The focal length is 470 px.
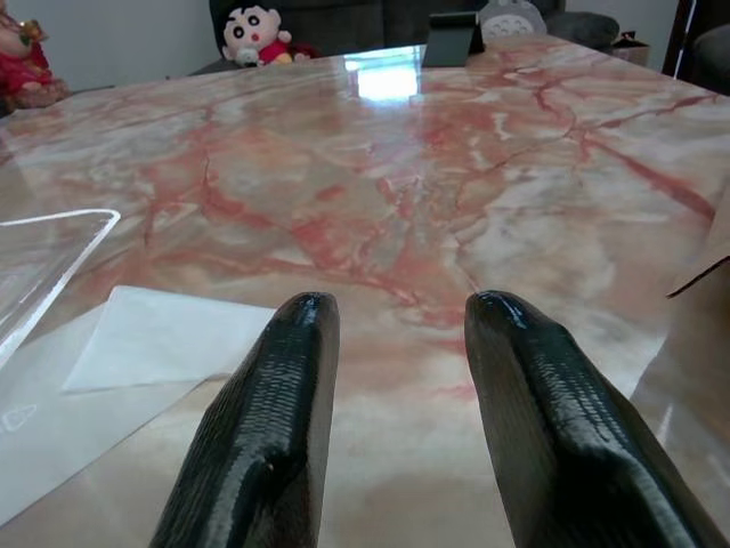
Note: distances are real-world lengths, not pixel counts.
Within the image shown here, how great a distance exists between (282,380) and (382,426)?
4.19 inches

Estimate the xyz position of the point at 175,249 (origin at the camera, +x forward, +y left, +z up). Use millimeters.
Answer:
(287, 122, 14)

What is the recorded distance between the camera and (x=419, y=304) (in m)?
0.214

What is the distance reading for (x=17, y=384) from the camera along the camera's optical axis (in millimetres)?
197

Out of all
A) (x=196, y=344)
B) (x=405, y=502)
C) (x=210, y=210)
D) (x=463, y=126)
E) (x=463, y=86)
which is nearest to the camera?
(x=405, y=502)

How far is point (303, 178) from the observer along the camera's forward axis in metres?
0.357

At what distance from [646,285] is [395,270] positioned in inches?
4.46

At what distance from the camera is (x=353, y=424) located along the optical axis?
165 millimetres

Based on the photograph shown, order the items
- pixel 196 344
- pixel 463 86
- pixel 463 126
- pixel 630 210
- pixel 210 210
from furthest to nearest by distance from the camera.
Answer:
pixel 463 86, pixel 463 126, pixel 210 210, pixel 630 210, pixel 196 344

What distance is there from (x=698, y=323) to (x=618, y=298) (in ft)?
0.094

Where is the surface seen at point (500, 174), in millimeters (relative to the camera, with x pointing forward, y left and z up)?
(315, -88, 67)

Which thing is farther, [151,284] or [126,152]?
[126,152]

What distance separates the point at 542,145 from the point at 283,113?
0.301m

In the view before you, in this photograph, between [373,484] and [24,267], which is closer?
[373,484]

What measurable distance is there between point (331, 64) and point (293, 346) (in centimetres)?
76.5

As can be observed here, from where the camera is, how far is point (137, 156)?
1.508 feet

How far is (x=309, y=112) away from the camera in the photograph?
0.517 meters

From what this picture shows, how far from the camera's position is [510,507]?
79 millimetres

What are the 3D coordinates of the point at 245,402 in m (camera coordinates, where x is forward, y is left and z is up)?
(0.062, 0.017, -0.017)

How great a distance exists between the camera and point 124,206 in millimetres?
355

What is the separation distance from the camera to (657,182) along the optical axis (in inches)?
11.07

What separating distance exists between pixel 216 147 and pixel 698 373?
0.426 m

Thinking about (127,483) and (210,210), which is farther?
(210,210)
